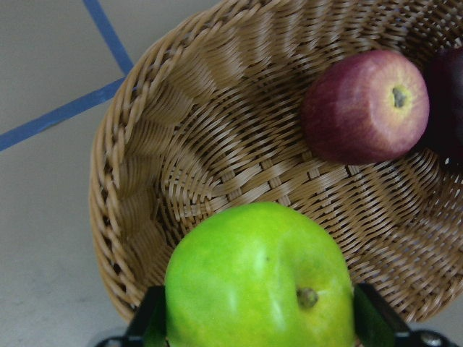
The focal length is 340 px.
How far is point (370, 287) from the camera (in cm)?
14.1
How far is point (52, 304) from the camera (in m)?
0.238
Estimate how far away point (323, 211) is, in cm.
26.7
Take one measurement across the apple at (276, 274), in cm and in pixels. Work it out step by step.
Real size ~ 7.9 cm
Edge pixels: (166, 274), (349, 274)
Apparent size = 349 - 166 = 183 px
